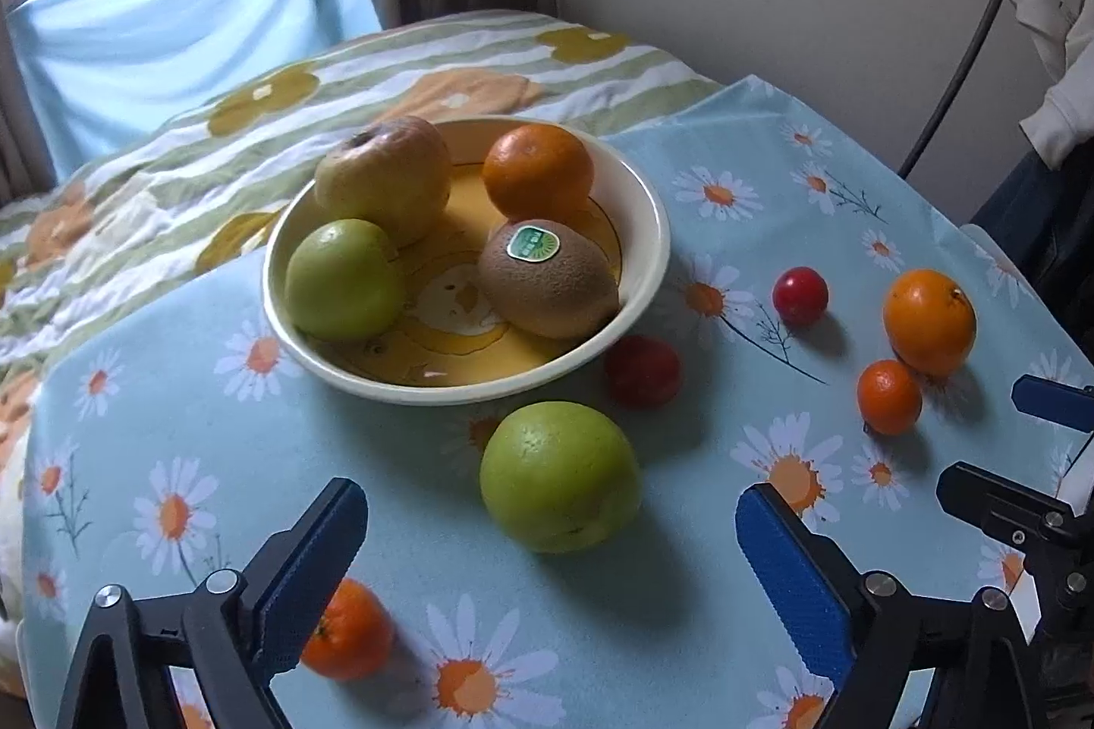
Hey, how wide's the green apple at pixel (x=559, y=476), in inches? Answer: 2.0 inches
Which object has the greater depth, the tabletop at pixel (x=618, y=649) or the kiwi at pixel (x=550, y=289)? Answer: The kiwi
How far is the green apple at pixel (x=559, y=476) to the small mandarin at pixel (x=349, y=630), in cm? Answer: 8.5 centimeters
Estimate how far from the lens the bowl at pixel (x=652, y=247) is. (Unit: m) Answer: 0.204 meters
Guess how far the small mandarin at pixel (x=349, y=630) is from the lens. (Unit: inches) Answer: 4.7 inches
